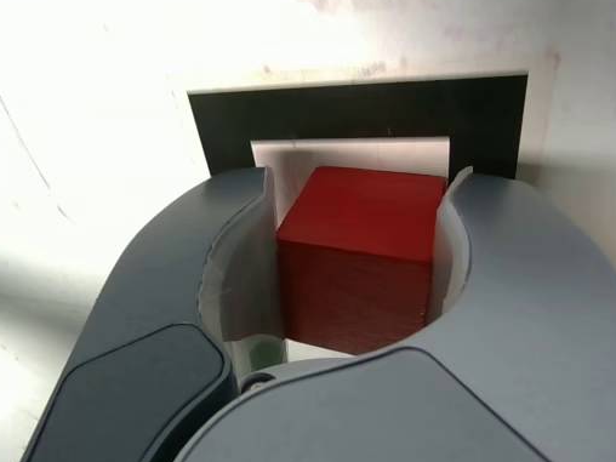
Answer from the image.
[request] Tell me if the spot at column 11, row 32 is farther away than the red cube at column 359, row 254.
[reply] yes
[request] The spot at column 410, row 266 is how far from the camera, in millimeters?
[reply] 114
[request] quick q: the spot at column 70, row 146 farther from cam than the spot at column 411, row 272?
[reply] yes
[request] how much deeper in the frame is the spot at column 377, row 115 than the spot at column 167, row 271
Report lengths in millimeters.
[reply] 51
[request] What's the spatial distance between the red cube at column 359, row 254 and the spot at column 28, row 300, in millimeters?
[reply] 213
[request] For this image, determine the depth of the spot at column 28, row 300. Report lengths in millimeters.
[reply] 248
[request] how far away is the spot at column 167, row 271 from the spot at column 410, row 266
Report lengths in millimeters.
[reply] 57
